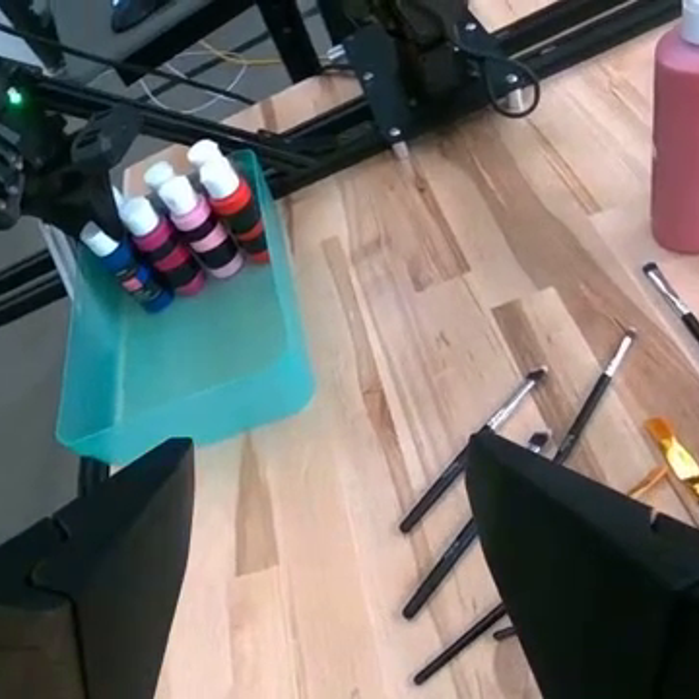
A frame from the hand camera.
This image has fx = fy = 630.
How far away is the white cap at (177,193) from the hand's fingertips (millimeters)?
around 440 millimeters
